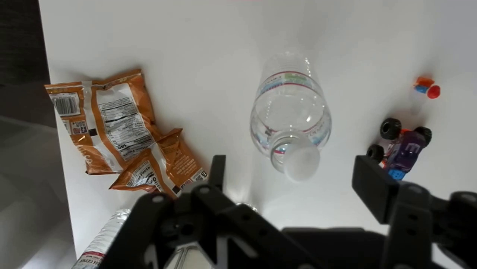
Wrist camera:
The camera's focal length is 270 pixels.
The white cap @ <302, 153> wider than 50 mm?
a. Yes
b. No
b
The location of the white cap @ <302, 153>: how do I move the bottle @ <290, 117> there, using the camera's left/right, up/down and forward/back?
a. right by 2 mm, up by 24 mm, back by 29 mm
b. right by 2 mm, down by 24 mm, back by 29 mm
b
